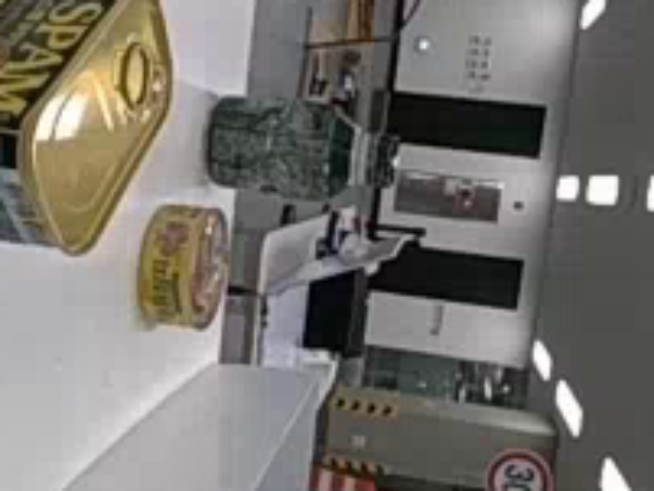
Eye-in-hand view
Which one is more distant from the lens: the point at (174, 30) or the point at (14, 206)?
the point at (174, 30)

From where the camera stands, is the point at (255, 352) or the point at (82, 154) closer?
the point at (82, 154)

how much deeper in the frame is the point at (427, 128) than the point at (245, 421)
315.7 in

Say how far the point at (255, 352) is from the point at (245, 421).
31.2 in

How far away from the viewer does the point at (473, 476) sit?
304.4 in

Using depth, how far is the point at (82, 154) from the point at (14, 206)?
1.1 in

